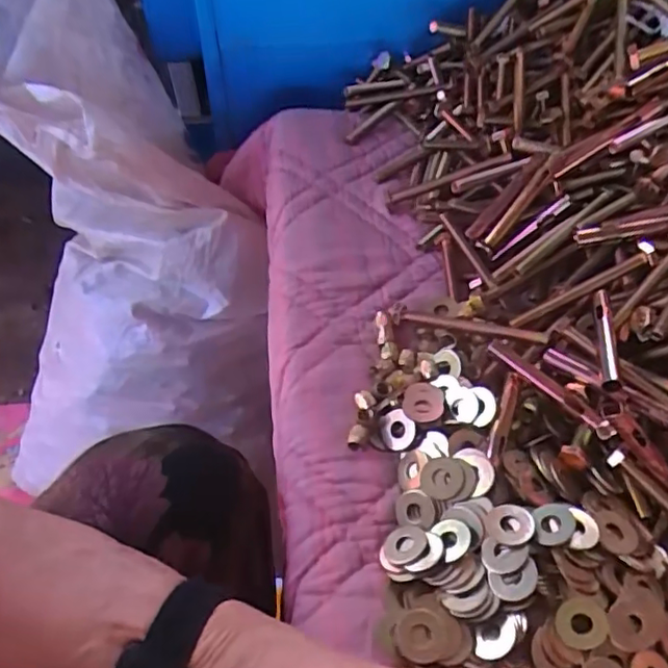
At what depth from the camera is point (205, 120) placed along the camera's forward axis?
0.766 m

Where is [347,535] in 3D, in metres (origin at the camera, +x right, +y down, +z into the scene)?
(0.007, 0.113, 0.354)

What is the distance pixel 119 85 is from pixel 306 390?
0.434m

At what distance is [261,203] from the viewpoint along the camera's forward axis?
635 millimetres

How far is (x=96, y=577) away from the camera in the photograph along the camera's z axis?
0.887 feet

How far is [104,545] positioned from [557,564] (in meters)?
0.223

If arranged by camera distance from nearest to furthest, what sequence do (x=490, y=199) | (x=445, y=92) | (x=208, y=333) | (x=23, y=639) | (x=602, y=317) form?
(x=23, y=639) → (x=602, y=317) → (x=490, y=199) → (x=445, y=92) → (x=208, y=333)

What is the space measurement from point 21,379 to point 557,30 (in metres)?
0.949

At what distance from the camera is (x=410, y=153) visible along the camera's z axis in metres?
0.554

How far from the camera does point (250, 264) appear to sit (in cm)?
65.3

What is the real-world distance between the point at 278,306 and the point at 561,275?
0.206m

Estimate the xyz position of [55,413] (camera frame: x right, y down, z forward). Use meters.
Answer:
(-0.319, 0.091, 0.723)

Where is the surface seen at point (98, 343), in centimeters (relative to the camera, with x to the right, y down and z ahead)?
(-24.9, 1.0, 66.8)

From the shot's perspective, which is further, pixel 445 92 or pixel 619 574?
pixel 445 92

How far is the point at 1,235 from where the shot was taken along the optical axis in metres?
1.419

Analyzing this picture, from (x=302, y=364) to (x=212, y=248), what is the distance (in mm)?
249

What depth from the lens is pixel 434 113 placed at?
1.918 feet

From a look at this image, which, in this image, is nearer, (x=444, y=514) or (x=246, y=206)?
(x=444, y=514)

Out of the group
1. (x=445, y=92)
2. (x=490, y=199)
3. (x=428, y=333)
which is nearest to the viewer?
(x=428, y=333)

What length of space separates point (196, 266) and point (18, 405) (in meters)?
0.569

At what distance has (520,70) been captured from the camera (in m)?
0.524

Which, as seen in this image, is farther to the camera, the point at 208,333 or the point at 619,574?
the point at 208,333

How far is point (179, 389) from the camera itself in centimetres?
69.2
